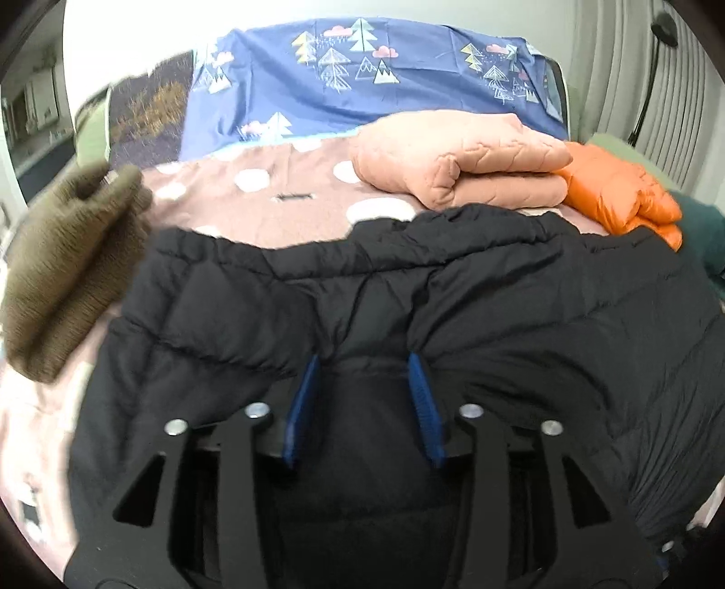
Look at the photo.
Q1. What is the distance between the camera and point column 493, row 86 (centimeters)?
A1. ~75.4 cm.

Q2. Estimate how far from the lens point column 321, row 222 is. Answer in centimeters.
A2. ~25.5 cm.

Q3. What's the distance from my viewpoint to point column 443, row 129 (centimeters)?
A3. ~26.0 cm.

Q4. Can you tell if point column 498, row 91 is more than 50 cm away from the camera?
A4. Yes.

